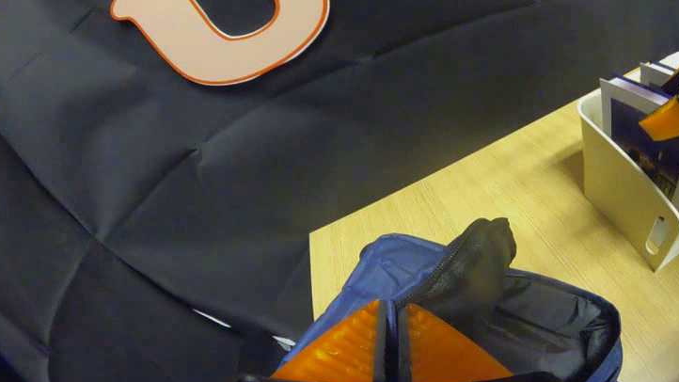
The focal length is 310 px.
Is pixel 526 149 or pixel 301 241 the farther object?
pixel 301 241

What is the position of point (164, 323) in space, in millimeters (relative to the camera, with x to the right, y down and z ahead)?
(-351, 289, 460)

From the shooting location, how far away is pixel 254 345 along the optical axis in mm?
614

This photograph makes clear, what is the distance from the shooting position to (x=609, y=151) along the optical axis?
278mm

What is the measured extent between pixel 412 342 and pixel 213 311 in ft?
2.117

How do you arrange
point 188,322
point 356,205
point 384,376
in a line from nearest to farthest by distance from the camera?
point 384,376 < point 188,322 < point 356,205

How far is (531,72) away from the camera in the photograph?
0.463m

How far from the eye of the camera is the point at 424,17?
37.6 cm

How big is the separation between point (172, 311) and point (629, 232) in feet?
2.742

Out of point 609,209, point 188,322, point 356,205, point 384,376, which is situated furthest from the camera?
point 356,205

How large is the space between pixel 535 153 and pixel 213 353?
0.832 m

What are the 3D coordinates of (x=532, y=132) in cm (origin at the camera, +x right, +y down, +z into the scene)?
(42.7, -14.8, 55.9)

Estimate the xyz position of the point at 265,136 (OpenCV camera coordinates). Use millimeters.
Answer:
(-133, -107, 517)

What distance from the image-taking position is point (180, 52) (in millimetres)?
380

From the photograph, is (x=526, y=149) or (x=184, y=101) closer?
(x=184, y=101)

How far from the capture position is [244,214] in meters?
0.610

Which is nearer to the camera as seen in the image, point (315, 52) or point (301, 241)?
point (315, 52)

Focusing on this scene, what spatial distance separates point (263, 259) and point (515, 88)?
68.7cm

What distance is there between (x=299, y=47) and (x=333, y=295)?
1.666 feet

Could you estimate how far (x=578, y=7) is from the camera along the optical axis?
33.2cm

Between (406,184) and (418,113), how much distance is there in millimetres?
200

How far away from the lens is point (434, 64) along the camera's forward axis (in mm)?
444

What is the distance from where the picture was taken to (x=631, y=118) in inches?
9.19
